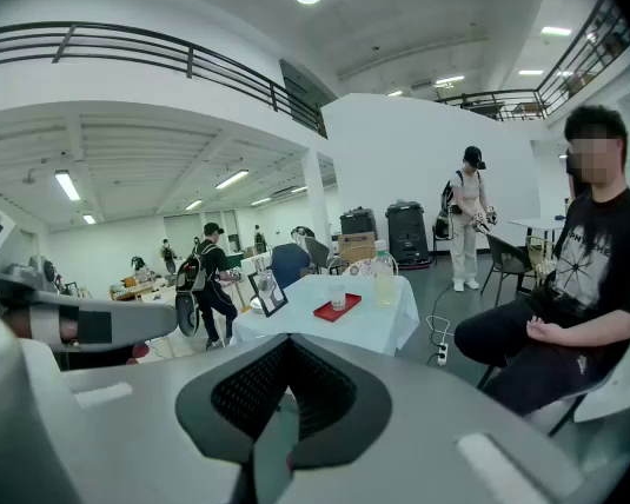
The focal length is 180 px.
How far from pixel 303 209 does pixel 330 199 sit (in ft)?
3.11

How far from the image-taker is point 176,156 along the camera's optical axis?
2246mm

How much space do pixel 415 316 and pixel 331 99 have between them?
6138mm

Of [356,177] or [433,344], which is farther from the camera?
[356,177]

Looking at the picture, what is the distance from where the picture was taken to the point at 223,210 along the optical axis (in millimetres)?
5374

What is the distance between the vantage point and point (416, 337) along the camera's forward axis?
1.35 m

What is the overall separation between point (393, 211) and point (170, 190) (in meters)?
5.02

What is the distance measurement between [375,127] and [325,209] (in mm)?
1891

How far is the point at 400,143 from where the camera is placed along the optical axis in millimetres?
2830

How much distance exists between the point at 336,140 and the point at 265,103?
1684mm

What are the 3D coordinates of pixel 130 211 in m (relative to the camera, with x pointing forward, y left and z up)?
(3.544, 5.349, 1.196)

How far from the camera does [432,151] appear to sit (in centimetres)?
260.1

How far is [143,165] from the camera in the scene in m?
2.03

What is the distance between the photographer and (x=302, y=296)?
88.3 centimetres

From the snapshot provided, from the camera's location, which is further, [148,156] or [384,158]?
[384,158]

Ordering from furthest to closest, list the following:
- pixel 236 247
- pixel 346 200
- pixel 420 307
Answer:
pixel 236 247 → pixel 346 200 → pixel 420 307

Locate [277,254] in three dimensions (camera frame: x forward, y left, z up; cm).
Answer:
(172.1, 37.0, -2.9)

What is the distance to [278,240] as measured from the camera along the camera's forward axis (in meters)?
6.23

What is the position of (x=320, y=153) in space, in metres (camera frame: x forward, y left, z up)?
(3.275, -0.147, 1.945)

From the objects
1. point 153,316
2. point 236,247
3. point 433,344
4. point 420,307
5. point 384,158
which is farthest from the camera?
point 236,247

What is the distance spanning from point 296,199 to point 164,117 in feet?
16.04

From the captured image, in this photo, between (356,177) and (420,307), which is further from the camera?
(356,177)

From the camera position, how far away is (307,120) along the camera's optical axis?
11.191 feet
